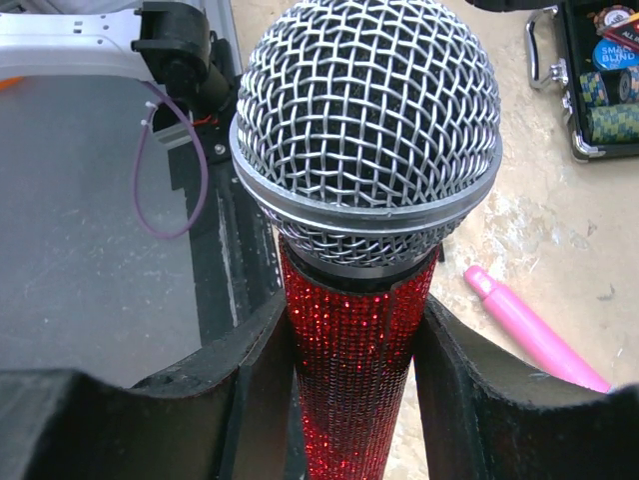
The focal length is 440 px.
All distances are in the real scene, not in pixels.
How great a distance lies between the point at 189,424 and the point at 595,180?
0.51m

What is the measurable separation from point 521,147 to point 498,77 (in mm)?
99

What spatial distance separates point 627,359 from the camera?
386 mm

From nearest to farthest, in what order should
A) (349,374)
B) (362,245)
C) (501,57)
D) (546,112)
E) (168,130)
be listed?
1. (362,245)
2. (349,374)
3. (546,112)
4. (501,57)
5. (168,130)

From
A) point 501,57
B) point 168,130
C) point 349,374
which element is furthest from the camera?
point 168,130

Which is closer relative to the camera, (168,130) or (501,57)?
(501,57)

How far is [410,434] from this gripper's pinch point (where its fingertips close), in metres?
0.34

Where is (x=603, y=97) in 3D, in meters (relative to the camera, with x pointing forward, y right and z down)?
(0.430, 0.299, -0.150)

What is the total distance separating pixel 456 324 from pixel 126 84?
72.6 centimetres

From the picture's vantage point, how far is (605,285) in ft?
1.35

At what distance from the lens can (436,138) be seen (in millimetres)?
68

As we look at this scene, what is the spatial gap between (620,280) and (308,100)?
0.46m

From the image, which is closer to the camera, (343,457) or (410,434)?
(343,457)

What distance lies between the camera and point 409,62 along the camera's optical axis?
67 millimetres

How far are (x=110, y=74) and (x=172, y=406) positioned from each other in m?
0.58

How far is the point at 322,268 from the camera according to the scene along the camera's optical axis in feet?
0.29

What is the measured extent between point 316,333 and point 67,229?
0.65 m

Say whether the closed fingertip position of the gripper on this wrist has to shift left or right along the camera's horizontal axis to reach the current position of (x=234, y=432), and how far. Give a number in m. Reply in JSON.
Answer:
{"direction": "left", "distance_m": 0.026}

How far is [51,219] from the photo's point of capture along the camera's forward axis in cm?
66.4

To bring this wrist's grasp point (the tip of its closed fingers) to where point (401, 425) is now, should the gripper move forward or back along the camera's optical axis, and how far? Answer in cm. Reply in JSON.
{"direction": "forward", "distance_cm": 29.0}

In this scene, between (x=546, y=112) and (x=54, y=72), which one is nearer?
(x=546, y=112)

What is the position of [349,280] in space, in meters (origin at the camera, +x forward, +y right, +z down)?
(0.089, 0.006, 0.008)

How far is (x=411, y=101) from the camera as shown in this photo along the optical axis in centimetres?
6.6

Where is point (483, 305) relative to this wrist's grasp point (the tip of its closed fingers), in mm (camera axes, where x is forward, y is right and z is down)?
(296, 162, 41)

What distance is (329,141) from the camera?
0.07 metres

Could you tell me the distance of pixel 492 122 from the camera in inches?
2.92

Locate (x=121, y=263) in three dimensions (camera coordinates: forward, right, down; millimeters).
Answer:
(601, -262, 32)
